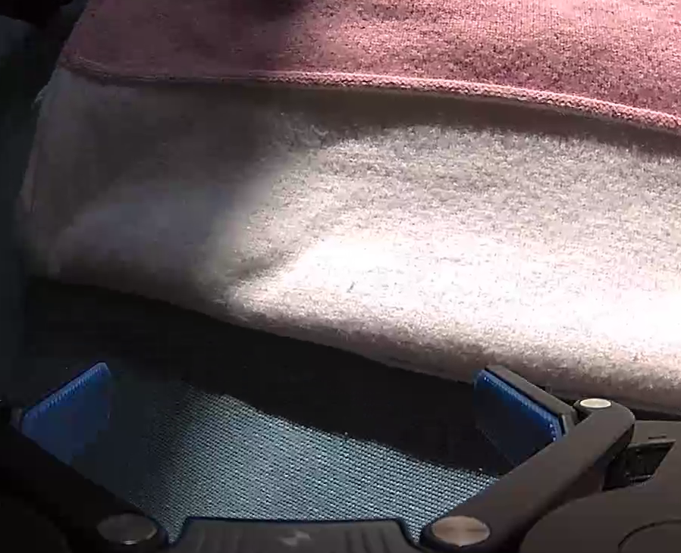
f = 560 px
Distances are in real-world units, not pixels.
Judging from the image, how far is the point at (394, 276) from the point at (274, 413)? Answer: 6.4cm.
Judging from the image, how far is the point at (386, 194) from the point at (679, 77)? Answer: 11.4cm.
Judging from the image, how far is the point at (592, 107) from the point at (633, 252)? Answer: 5.0cm.
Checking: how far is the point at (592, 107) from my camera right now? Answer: 16.9cm.
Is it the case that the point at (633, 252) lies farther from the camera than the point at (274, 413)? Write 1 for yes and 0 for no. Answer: 0
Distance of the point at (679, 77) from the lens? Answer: 16.2cm.
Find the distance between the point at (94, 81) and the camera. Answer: 21.7cm.
